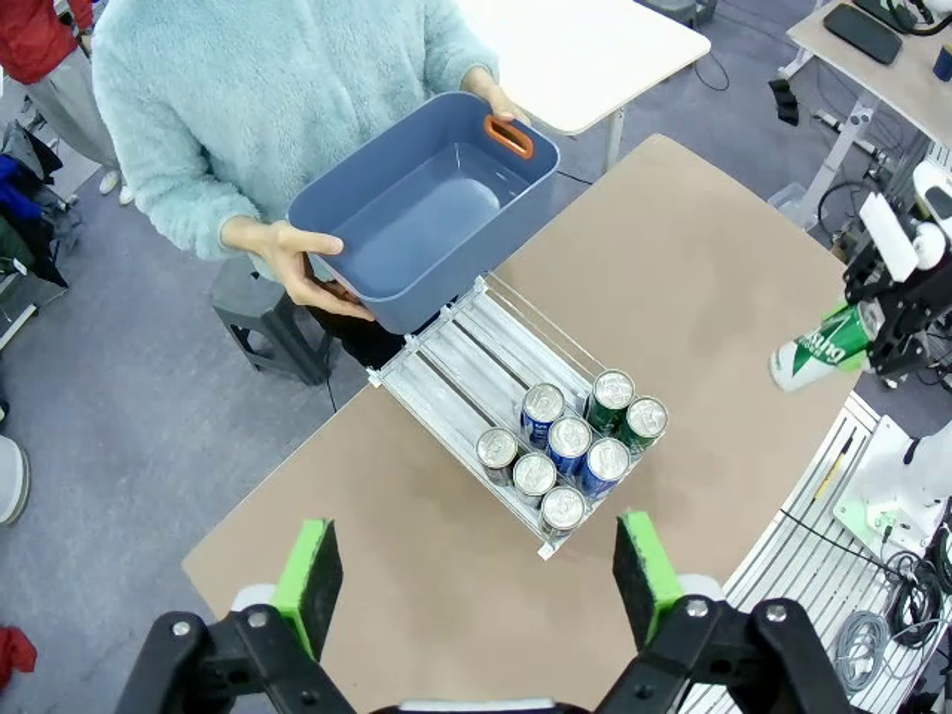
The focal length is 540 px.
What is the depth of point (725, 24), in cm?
262.2
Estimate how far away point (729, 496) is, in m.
0.71
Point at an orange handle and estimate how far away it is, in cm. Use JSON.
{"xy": [503, 133], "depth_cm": 65.3}
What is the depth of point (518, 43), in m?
1.15
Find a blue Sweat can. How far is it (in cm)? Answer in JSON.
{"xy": [570, 435], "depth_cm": 61.9}
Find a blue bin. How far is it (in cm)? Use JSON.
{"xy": [441, 197], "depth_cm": 69.4}
